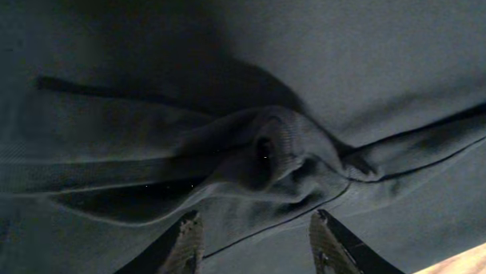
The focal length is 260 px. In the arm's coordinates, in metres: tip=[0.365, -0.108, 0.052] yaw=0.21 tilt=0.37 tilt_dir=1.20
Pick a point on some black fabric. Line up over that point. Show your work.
Black fabric: pixel (141, 116)
Where the gripper would land: (237, 180)
Gap right in the image ≈ -0.050 m
Gap up in the image ≈ 0.034 m
Image right, in the arm's axes = (cos(yaw), sin(yaw)) = (cos(0.21), sin(0.21)) = (0.978, 0.208)
Image up, in the arm's axes = (-sin(yaw), cos(yaw)) = (-0.208, 0.978)
Move = gap right * image right + gap up * image up = -0.050 * (0.978, 0.208) + 0.034 * (-0.208, 0.978) = (-0.056, 0.023) m
New position = tip + move = (0.365, -0.108) + (-0.056, 0.023) = (0.309, -0.085) m
Distance to move = sqrt((-0.056)^2 + 0.023^2) = 0.061 m
Lined up before the move (within 0.02 m)? 0.061 >= 0.02, so no
